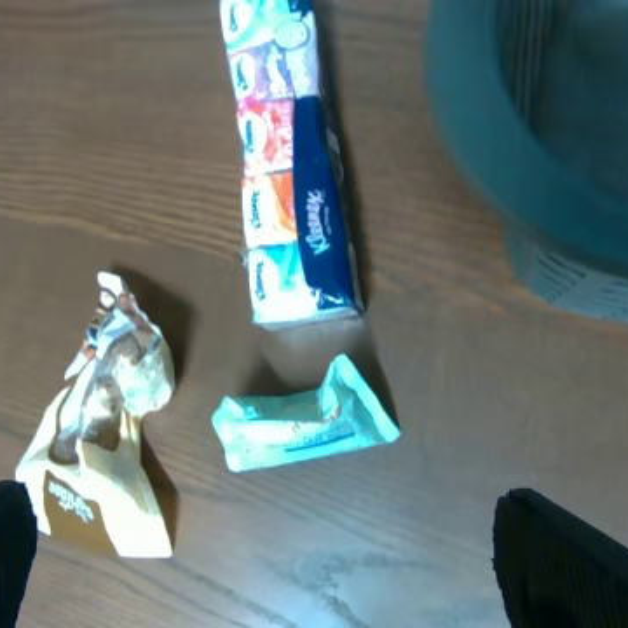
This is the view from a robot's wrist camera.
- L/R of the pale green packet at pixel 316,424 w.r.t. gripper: Right.
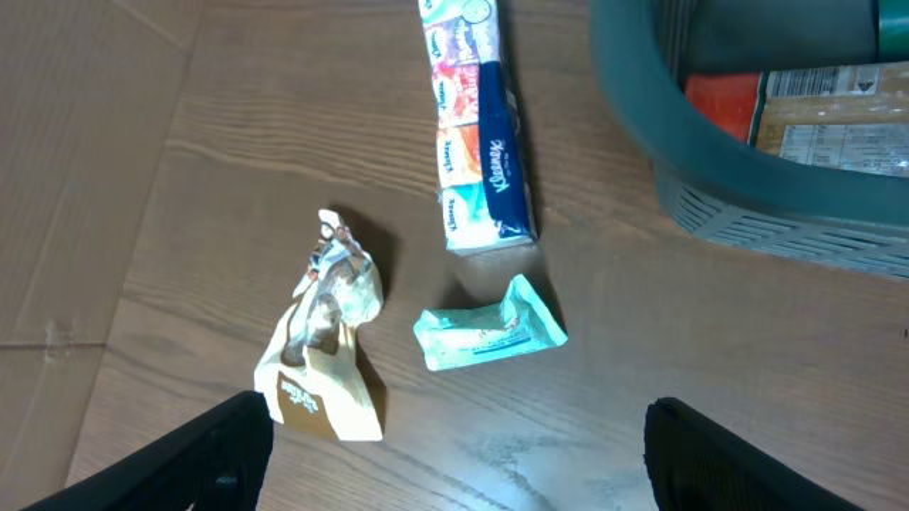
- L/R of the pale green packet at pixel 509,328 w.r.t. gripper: Right.
